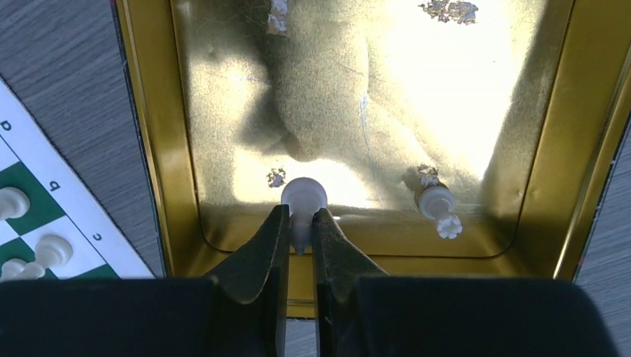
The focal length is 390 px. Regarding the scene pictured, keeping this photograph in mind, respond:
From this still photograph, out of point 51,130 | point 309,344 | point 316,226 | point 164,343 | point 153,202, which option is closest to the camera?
point 164,343

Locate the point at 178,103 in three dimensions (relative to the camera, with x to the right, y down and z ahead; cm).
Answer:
(-6.4, -3.5, 17.5)

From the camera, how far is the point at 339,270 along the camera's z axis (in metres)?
0.08

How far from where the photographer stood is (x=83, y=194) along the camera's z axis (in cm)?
20.8

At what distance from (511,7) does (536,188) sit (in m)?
0.09

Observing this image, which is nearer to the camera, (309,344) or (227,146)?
(227,146)

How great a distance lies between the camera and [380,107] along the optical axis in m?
0.18

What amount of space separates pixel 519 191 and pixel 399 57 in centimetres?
9.4

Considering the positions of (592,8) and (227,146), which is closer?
(592,8)

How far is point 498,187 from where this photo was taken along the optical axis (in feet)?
0.64

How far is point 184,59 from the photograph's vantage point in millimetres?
172

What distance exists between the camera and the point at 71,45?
174mm

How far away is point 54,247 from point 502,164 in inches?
9.75

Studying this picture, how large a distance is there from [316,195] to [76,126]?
0.432 ft

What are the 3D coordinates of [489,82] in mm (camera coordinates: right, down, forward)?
(78, -43, 173)

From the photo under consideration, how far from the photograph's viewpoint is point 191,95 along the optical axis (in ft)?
0.59

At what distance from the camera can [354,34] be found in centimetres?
16.6
